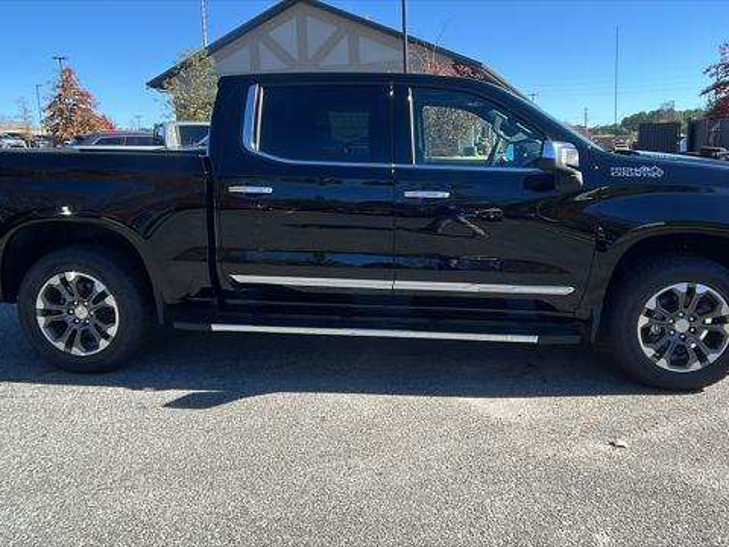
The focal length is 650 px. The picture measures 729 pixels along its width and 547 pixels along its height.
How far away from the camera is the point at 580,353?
4996mm

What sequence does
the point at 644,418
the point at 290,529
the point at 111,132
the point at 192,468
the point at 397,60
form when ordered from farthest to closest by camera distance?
1. the point at 397,60
2. the point at 111,132
3. the point at 644,418
4. the point at 192,468
5. the point at 290,529

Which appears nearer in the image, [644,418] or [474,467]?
[474,467]

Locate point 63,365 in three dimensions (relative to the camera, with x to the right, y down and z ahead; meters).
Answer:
(-2.07, 0.63, 4.50)

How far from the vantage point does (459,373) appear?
453 centimetres

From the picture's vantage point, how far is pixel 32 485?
10.1 ft

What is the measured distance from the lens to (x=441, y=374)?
4499 millimetres

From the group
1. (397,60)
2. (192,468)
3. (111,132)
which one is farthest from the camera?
(397,60)

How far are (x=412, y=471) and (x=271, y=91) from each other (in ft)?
8.70

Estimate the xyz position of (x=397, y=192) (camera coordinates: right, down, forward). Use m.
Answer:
(0.21, -0.51, 4.12)

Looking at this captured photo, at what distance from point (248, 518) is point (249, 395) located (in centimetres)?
136

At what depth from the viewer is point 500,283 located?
13.7ft

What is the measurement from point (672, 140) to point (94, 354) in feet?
67.1

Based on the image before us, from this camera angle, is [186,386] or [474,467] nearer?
[474,467]

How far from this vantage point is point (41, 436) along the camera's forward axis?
3.59 metres

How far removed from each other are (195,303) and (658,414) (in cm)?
306

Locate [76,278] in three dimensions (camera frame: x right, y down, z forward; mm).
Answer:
(-1944, 36, 4425)

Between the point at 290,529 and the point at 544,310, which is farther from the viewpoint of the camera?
the point at 544,310

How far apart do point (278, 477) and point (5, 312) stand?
4167 mm

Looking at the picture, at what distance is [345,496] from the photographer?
2993 mm

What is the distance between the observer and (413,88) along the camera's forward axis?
4.30 m

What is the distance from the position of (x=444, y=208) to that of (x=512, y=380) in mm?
1282

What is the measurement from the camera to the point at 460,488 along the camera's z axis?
3.06 m
